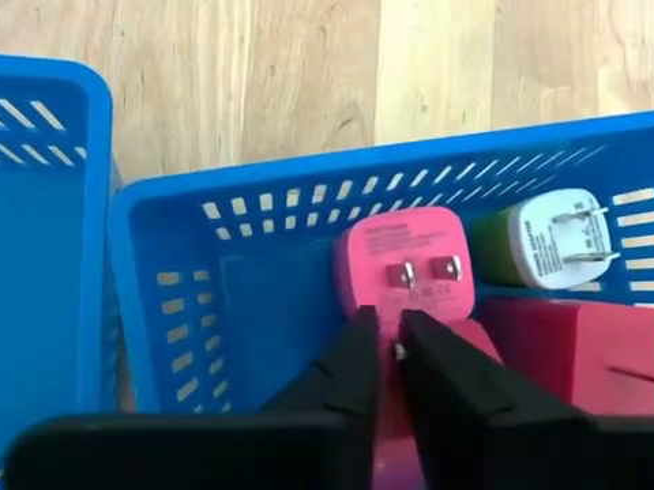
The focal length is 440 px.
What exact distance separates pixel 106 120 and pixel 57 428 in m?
0.08

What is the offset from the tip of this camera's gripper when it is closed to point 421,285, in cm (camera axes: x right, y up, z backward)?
(1.0, 0.8, -0.7)

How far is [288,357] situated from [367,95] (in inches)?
3.94

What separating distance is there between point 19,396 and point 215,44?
0.441 feet

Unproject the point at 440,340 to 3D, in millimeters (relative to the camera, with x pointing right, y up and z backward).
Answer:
(21, -18, -81)

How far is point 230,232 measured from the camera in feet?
0.45

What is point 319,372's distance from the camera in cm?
7.0

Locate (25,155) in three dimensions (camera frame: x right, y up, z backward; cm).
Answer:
(-9.1, 2.7, -13.5)

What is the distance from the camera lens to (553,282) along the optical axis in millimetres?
127

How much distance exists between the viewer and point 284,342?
0.499 feet

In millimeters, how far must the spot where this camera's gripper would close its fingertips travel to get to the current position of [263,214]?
45

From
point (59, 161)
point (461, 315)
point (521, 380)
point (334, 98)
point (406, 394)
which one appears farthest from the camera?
point (334, 98)

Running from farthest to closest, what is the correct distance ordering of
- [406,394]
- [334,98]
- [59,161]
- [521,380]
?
[334,98], [59,161], [406,394], [521,380]

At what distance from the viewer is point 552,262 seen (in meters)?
0.13

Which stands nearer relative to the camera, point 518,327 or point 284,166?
point 284,166

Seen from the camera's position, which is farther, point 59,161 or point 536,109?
point 536,109

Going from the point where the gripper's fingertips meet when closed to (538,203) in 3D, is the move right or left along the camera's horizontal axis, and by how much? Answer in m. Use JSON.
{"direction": "right", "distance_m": 0.049}

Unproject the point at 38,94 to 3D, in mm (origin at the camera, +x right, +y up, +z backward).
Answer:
(-65, 34, -101)

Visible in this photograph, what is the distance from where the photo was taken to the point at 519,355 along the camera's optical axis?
0.423ft

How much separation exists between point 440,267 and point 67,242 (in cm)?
12.0

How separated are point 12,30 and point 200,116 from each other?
0.221ft

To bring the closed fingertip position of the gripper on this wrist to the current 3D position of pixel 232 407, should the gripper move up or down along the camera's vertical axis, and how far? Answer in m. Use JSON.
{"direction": "down", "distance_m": 0.036}

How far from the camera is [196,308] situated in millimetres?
128

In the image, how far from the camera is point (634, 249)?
133 millimetres

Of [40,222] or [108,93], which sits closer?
[108,93]

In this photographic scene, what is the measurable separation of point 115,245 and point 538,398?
8.3cm

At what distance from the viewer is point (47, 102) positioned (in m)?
0.10
